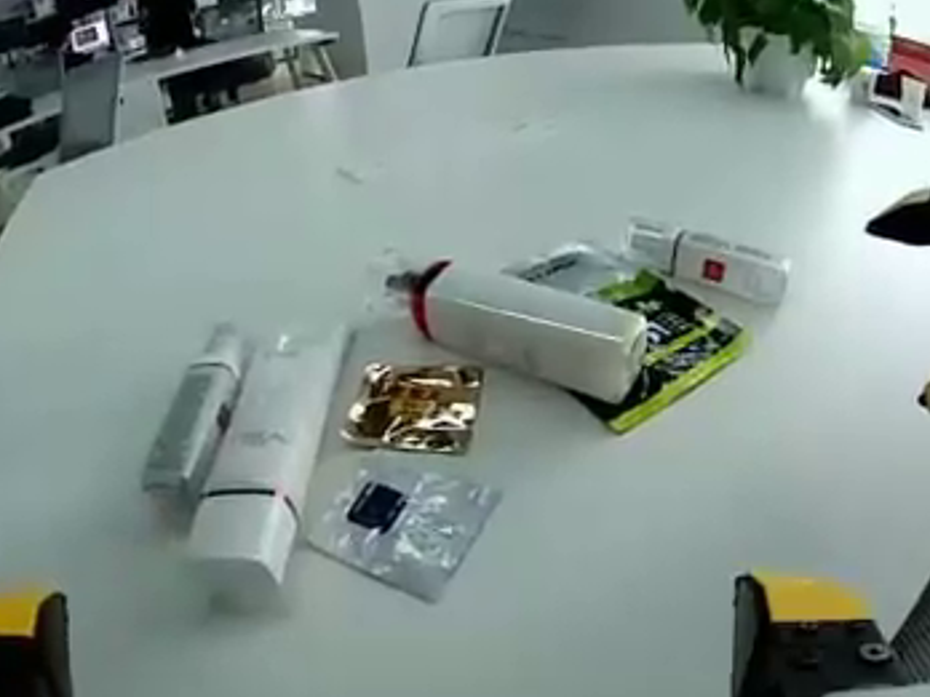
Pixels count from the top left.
The breadth of the white bottle seen at column 578, row 343 is about 1.8 inches.
The white bottle seen at column 578, row 343 is at a depth of 10.6 inches.
